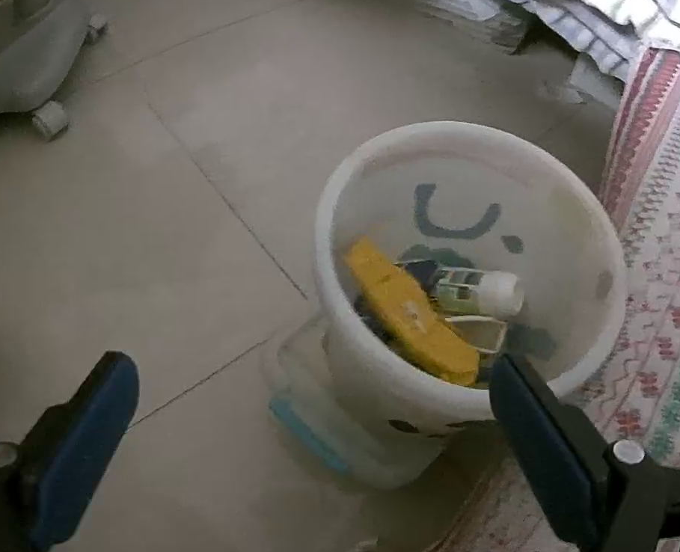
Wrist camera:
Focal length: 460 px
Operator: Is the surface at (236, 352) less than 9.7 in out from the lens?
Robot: No
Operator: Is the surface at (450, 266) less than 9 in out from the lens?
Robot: No
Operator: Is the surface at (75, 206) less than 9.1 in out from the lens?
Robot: No
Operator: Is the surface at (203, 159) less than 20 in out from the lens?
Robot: No
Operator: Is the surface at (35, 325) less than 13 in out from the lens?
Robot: No
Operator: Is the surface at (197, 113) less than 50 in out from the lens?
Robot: Yes
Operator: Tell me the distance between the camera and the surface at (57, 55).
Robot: Roughly 24.1 in
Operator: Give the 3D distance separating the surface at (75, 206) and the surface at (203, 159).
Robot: Roughly 8.0 in
